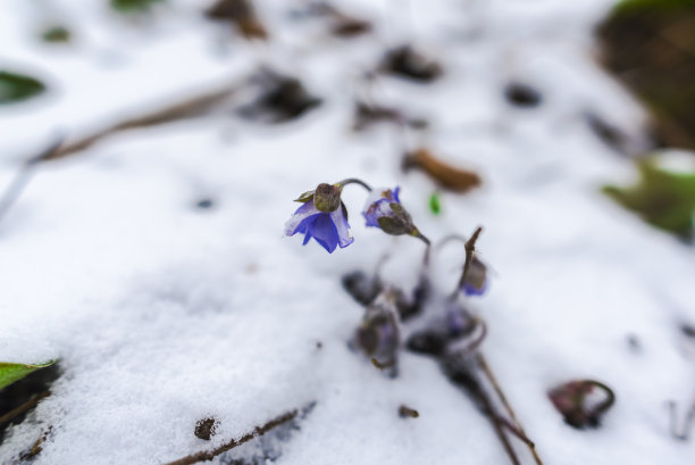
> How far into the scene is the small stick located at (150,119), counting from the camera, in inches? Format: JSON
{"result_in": 8.2}
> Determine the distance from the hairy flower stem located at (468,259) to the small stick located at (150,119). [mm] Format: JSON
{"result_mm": 144}
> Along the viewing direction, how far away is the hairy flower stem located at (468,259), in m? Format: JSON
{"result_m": 0.125}
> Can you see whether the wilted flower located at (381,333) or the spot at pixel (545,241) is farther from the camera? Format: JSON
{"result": "spot at pixel (545,241)"}
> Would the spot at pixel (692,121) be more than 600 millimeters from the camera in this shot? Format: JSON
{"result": false}
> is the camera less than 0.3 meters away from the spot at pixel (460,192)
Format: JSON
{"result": true}
